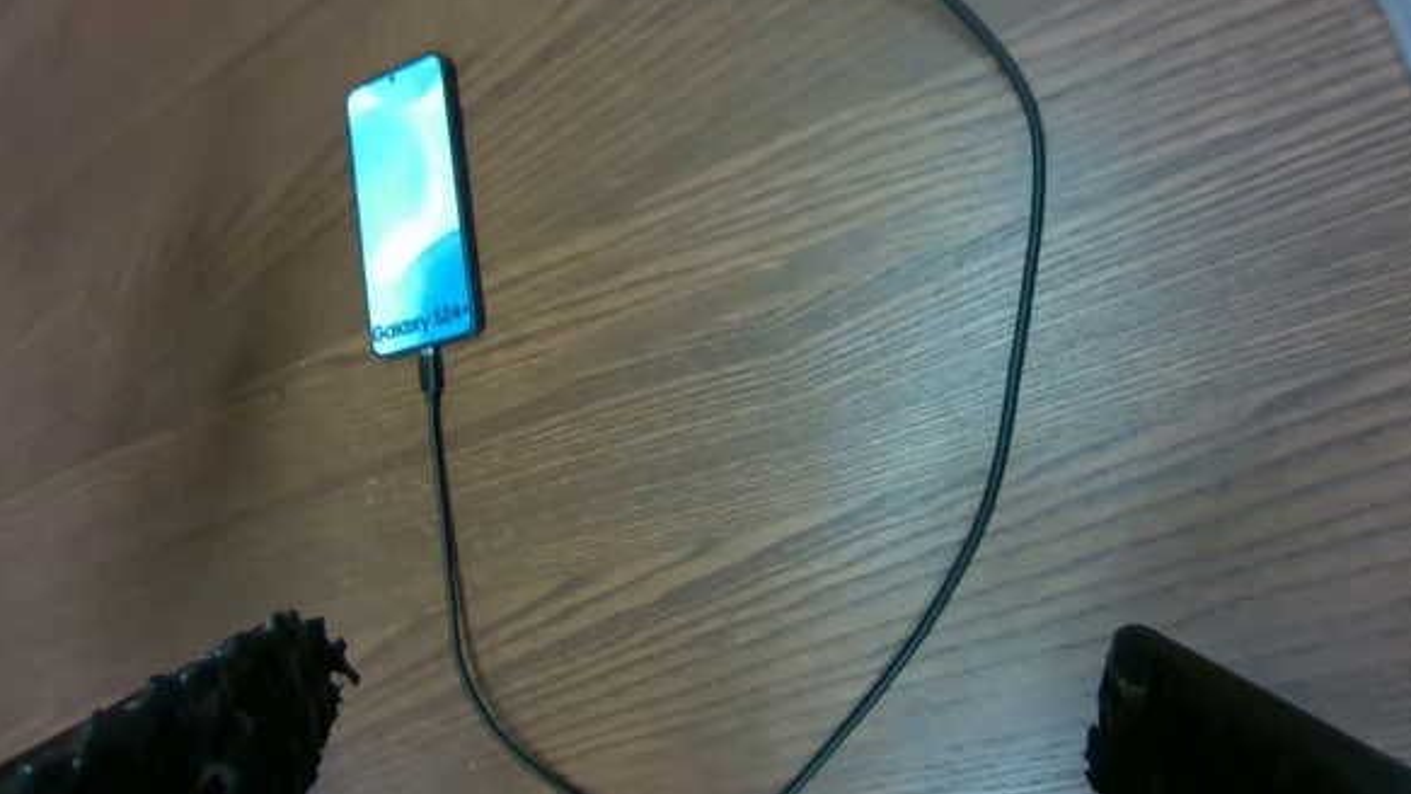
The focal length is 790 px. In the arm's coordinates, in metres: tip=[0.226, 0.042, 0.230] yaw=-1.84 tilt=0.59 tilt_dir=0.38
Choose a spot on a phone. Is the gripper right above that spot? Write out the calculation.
Phone: at (405, 110)
Where the gripper would land: (949, 477)
Offset right in the image ≈ -0.290 m
Offset up in the image ≈ 0.191 m
Image right, in the arm's axes = (cos(yaw), sin(yaw)) = (cos(-1.84), sin(-1.84)) = (-0.266, -0.964)
Image up, in the arm's axes = (-sin(yaw), cos(yaw)) = (0.964, -0.266)
Move = offset right × image right + offset up × image up = -0.290 × (-0.266, -0.964) + 0.191 × (0.964, -0.266) = (0.261, 0.229) m
Goal = tip + move = (0.226, 0.042) + (0.261, 0.229) = (0.487, 0.271) m
Length of the move = √(0.261² + 0.229²) = 0.347 m
Lined up (within 0.02 m)? 0.347 ≥ 0.02, so no
